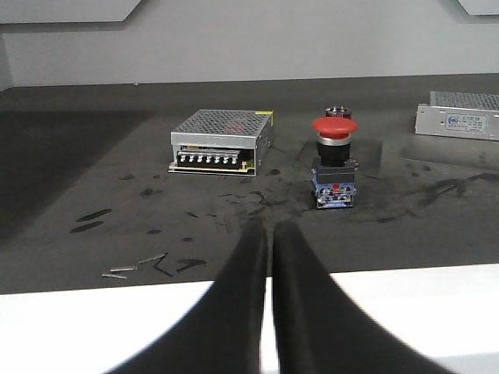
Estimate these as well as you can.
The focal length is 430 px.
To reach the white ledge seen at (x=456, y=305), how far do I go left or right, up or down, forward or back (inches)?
right 4.1, down 3.9 and forward 3.5
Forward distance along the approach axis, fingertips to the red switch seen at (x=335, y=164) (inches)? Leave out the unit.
9.6
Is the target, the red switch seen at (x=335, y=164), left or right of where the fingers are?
right
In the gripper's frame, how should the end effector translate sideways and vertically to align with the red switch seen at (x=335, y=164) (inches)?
right 2.4 and down 3.3
